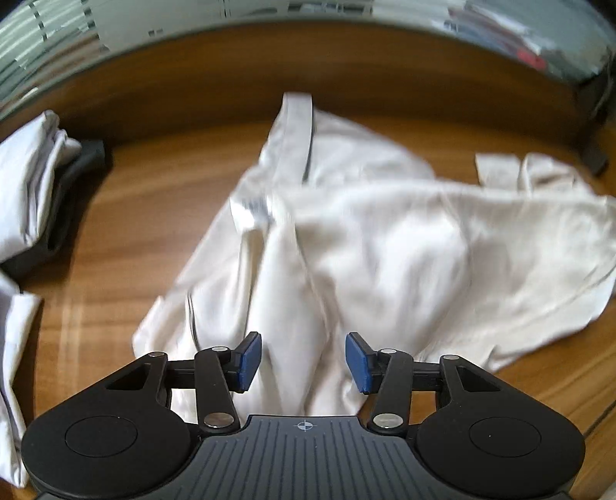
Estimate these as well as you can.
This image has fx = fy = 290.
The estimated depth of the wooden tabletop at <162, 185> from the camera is 28.4 cm.
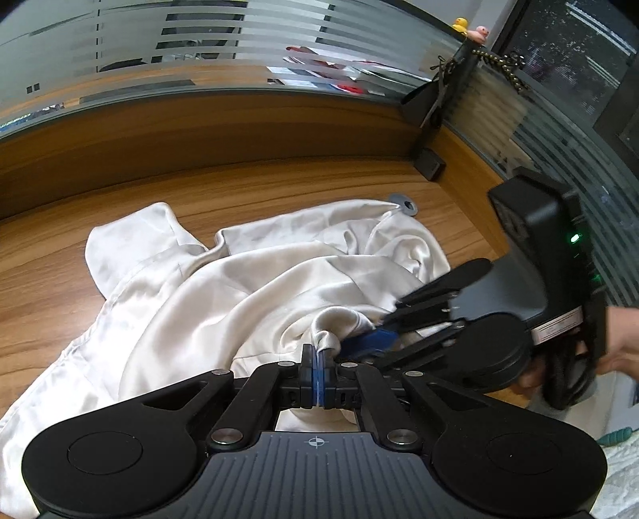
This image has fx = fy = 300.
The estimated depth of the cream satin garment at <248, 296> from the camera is 28.2 cm.
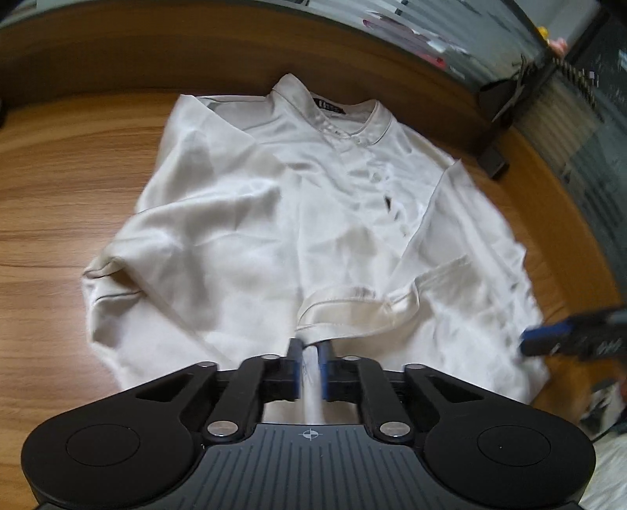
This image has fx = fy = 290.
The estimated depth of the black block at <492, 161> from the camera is 51.0 cm.
